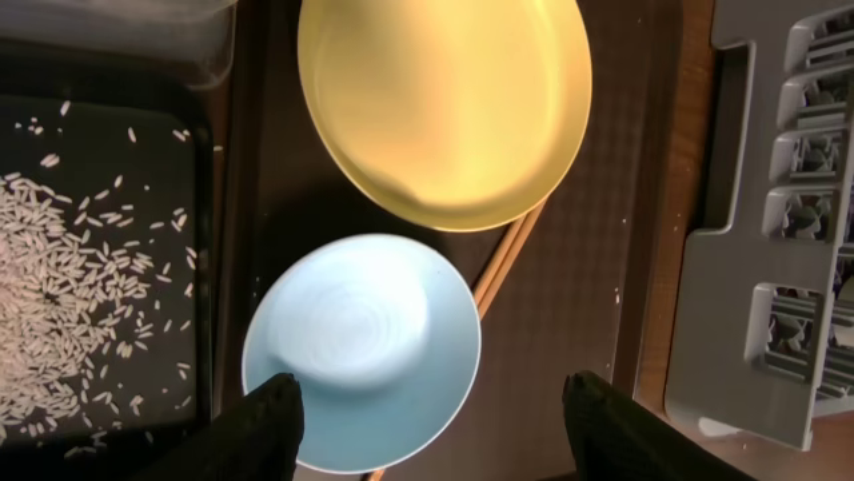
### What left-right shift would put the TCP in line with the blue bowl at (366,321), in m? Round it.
Left: 0.04 meters.

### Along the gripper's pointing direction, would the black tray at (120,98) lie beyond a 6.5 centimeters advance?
Yes.

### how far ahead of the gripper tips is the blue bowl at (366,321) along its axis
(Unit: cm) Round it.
14 centimeters.

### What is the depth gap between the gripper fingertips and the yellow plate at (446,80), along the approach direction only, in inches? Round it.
8 inches.

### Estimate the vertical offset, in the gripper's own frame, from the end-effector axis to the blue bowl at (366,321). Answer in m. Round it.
Down: 0.08 meters.

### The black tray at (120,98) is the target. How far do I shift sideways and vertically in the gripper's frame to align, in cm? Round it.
Left: 14 centimeters and up: 4 centimeters.

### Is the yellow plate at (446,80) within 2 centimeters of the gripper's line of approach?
No.

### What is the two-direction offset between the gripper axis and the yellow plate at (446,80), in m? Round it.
Right: 0.01 meters and up: 0.04 meters.

